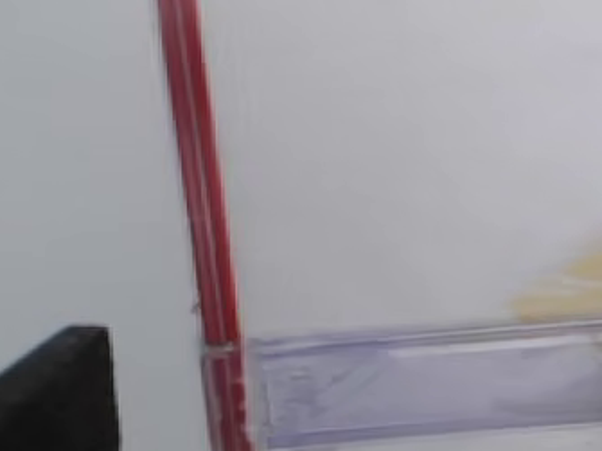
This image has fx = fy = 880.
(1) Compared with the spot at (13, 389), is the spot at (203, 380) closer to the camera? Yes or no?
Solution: no
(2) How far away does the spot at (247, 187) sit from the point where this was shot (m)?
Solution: 0.253 meters
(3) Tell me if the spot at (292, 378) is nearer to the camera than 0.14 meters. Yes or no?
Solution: no
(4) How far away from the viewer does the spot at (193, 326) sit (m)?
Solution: 0.267 meters
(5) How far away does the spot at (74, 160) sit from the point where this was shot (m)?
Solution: 0.252 meters
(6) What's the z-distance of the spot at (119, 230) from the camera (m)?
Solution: 0.259 meters
